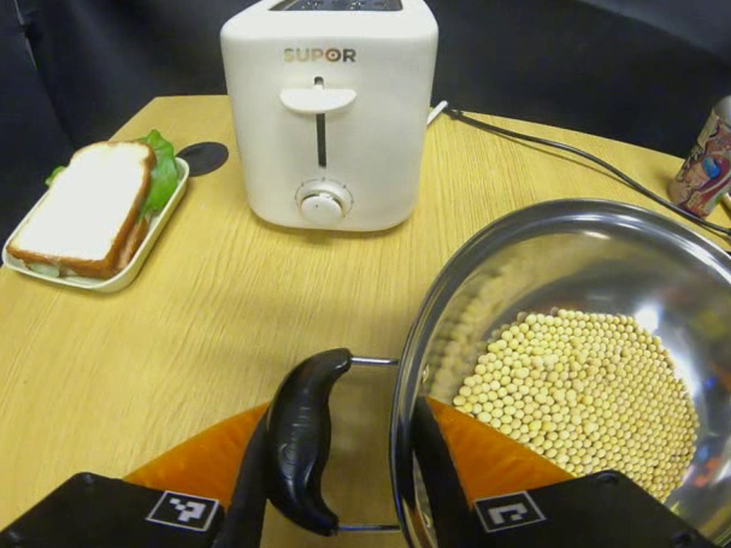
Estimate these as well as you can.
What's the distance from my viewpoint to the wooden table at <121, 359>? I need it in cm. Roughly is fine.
19
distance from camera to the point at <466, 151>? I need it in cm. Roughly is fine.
33
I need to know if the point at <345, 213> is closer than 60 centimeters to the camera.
yes
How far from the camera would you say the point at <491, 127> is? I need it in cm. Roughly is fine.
36
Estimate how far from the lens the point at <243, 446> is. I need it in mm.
111
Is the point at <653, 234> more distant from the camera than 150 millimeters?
yes
